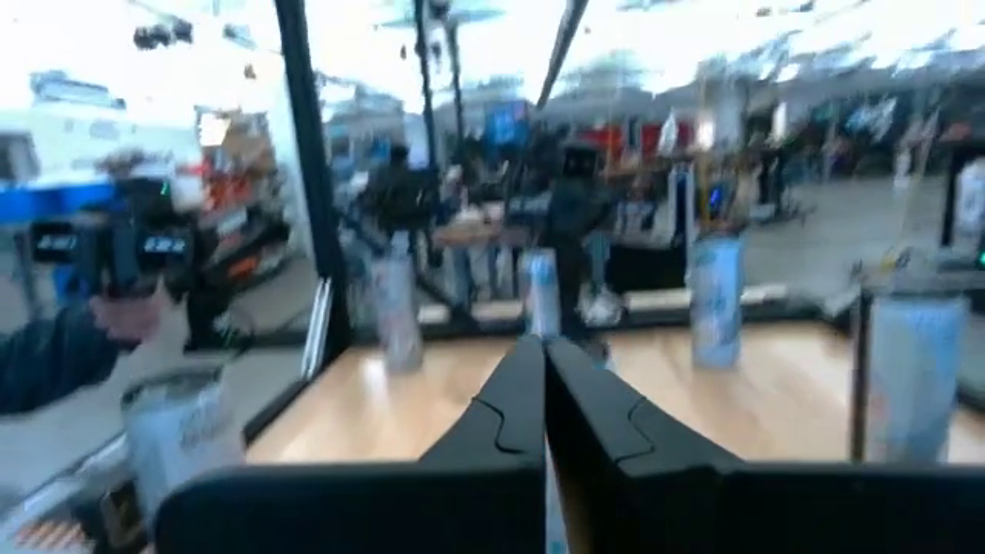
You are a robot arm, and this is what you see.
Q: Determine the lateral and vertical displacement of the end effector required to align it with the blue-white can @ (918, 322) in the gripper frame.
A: 22.1 cm to the right, then 6.3 cm down.
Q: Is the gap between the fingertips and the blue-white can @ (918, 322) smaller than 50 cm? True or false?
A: True.
